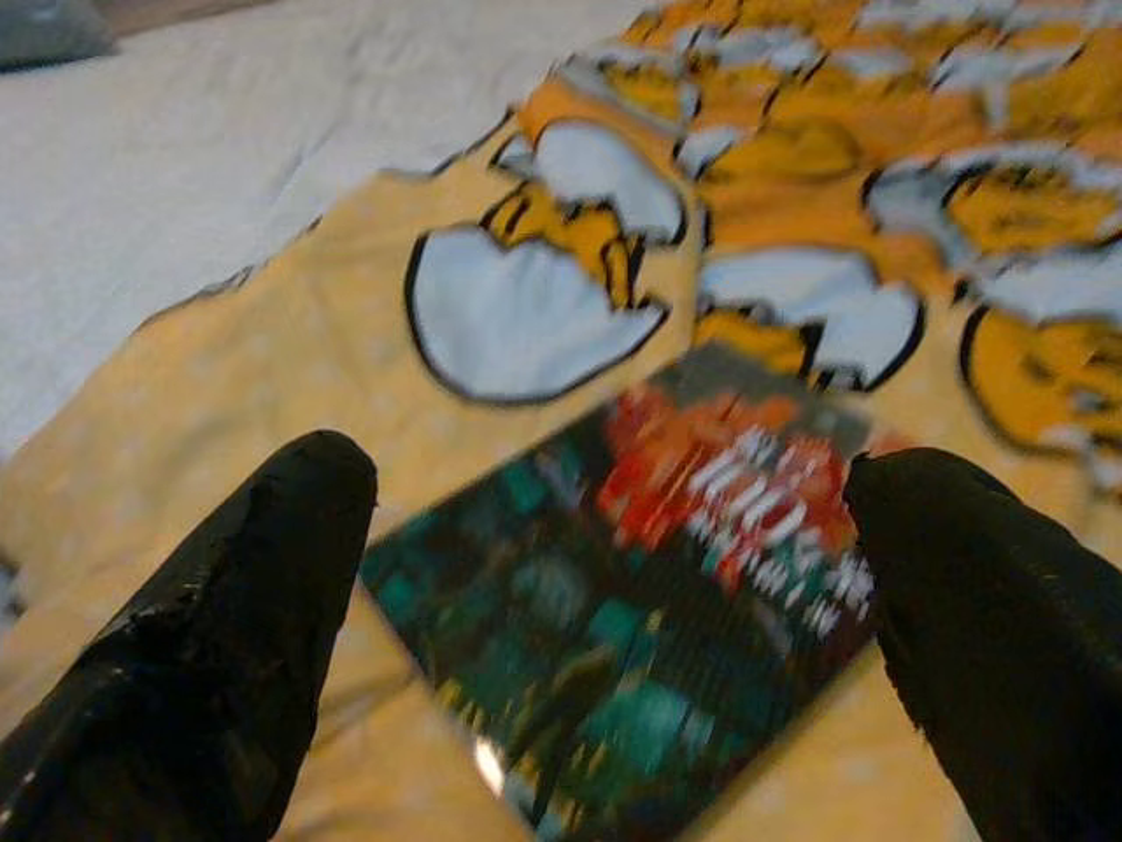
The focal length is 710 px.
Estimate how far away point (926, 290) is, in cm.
36.3
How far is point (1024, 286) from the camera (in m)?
0.359
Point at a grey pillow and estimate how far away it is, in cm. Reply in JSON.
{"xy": [41, 30], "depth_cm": 93.2}
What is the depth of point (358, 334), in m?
0.323
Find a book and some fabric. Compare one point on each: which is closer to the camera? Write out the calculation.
Book: pixel (624, 606), depth ~ 23.7 cm
Fabric: pixel (863, 193), depth ~ 45.9 cm
Compare the depths: 23.7 < 45.9
Closer to the camera: book
